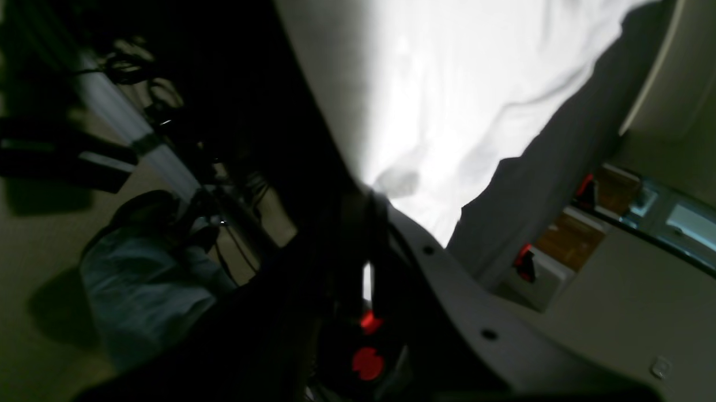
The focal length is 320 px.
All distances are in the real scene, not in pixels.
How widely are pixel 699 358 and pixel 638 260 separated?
63.2 cm

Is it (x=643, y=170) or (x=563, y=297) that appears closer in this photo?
(x=643, y=170)

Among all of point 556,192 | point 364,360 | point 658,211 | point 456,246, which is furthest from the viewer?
point 658,211

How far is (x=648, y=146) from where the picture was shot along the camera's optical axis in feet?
2.449

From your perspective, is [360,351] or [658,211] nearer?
[360,351]

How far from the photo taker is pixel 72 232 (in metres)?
0.724

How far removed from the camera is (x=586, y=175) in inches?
28.51

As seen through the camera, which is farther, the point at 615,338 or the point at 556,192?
the point at 615,338

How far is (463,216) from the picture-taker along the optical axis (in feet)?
0.947

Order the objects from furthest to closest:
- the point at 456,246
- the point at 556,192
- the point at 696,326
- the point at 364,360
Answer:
1. the point at 696,326
2. the point at 556,192
3. the point at 456,246
4. the point at 364,360

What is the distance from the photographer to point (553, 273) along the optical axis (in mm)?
1828

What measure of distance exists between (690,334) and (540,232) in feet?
6.493

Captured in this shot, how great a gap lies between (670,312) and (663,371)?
0.376 metres

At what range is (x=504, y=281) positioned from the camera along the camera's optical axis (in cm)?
223.8

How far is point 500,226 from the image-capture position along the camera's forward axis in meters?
0.413

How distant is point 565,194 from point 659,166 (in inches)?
12.83

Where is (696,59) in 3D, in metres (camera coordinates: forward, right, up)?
(0.589, 0.651, 0.274)

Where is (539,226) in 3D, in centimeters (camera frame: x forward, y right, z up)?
(62.5, 36.2, -5.1)

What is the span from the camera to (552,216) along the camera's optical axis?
67.5 cm

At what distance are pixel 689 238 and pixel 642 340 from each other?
46.74 inches

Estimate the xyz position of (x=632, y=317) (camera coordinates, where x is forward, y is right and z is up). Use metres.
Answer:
(1.869, 1.661, -0.708)

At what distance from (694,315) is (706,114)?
1933mm

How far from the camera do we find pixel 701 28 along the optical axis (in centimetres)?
56.0
